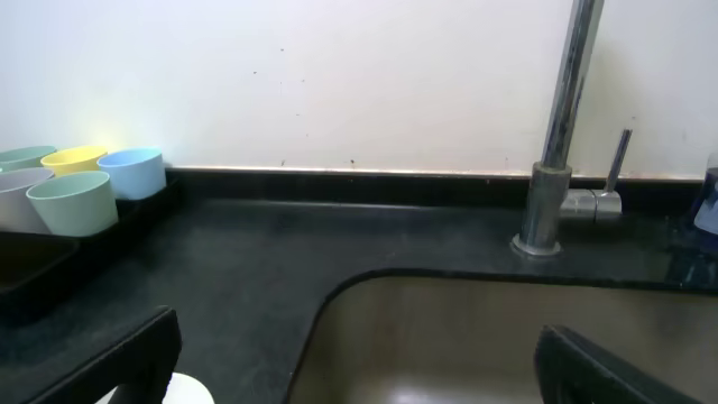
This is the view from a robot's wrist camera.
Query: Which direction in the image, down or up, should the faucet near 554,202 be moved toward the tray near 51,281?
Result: down
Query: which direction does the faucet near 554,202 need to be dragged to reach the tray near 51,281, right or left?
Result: left
